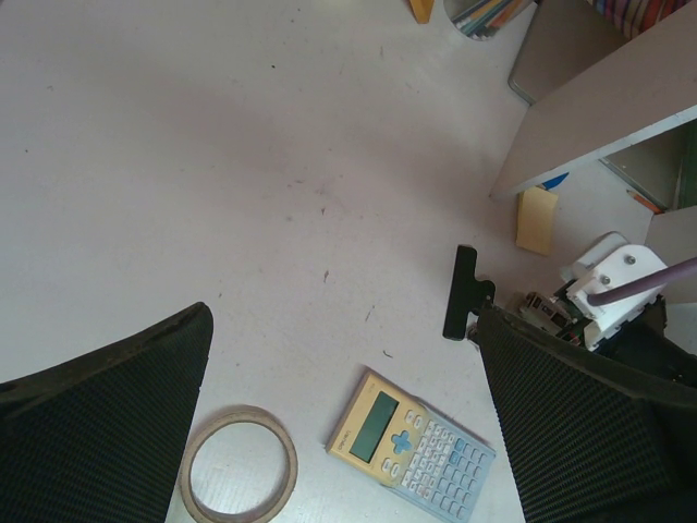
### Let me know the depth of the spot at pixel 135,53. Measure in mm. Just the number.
372

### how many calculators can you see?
there's just one calculator.

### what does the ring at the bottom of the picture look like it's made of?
it looks like a roll of tan paper tape, probably masking tape.

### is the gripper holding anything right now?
no, nothing

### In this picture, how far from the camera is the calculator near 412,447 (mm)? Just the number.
391

